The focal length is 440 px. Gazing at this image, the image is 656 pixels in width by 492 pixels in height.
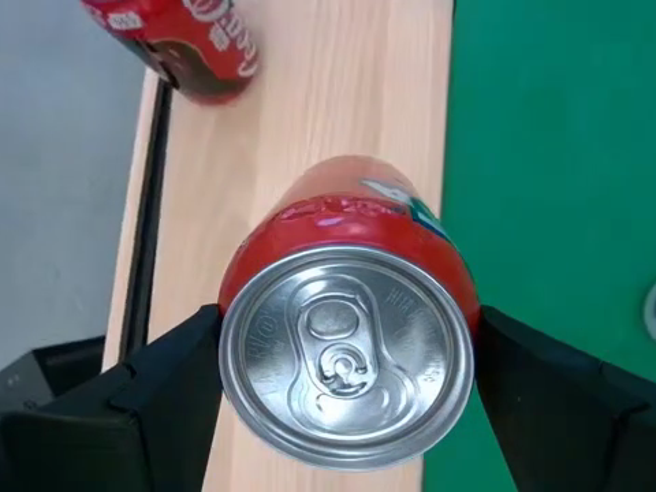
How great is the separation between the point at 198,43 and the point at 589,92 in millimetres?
276

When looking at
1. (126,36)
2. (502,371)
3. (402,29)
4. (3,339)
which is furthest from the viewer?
(3,339)

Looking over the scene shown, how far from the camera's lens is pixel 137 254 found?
0.347 metres

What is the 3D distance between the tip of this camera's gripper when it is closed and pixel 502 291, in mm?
253

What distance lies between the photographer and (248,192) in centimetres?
31.1

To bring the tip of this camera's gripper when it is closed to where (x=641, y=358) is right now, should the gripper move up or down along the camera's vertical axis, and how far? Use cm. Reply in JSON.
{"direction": "down", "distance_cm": 5.8}

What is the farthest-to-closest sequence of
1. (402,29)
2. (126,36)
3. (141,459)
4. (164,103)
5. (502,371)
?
1. (164,103)
2. (402,29)
3. (126,36)
4. (502,371)
5. (141,459)

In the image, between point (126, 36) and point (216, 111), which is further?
point (216, 111)

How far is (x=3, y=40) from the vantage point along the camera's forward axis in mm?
1441

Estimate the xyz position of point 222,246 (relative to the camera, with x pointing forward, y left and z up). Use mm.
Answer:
(310, 75, 0)

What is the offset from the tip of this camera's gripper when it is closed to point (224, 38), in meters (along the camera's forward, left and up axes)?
(0.147, 0.066, 0.141)

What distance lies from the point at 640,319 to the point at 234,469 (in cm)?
30.0

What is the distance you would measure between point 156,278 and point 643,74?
1.236 feet

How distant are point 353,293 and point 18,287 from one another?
159.3 centimetres

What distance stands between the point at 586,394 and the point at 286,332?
0.055 metres

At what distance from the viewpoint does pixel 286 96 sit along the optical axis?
0.313 m

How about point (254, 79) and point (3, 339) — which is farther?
point (3, 339)

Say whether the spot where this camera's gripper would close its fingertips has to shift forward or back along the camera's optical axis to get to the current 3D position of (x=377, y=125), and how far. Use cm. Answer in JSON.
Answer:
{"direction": "forward", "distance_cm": 19.4}

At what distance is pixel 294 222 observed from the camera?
0.095 meters

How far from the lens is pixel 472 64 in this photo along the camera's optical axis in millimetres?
348

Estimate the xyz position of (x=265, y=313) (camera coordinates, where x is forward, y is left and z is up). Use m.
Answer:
(0.093, 0.013, -0.014)

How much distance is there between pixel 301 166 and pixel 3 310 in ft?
4.815

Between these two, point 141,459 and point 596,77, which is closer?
point 141,459

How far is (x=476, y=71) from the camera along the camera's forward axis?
0.348 metres

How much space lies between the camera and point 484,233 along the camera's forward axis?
0.337 m

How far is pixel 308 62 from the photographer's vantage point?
31.1 cm

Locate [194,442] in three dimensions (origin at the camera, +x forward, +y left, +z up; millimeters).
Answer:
(79, 24, -36)
